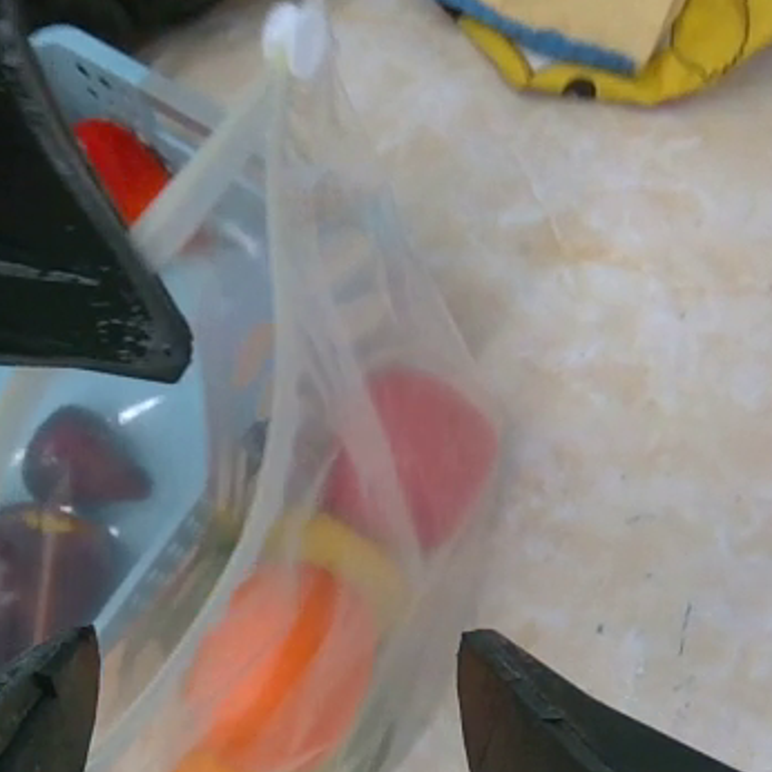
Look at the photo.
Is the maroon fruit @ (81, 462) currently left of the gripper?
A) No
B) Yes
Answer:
B
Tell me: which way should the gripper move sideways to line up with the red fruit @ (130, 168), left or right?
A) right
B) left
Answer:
B
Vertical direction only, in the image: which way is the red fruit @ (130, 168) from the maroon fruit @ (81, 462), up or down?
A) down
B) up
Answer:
B
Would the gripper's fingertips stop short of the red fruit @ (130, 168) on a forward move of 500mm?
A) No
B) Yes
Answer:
A
